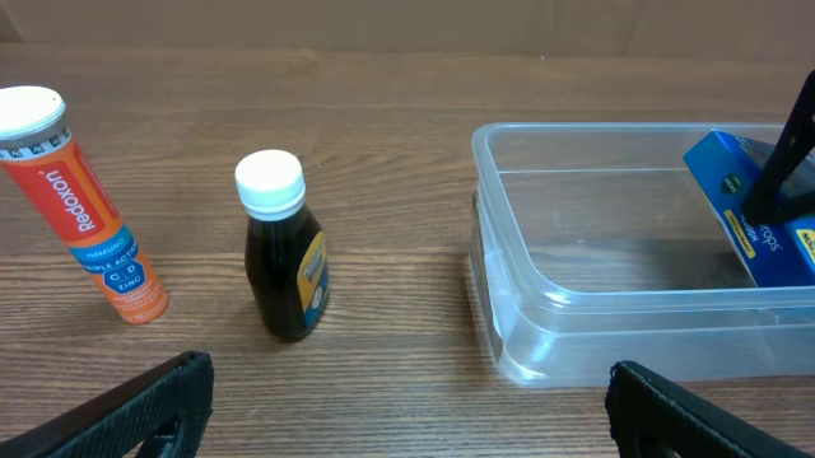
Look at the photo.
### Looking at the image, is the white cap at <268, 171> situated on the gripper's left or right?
left

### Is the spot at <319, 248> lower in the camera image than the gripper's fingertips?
no

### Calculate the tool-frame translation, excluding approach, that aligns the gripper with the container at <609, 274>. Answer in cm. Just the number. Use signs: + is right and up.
+14.5, -8.7

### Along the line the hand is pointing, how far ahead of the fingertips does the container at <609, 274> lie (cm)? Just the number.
18.3

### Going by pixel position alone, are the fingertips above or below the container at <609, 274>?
below

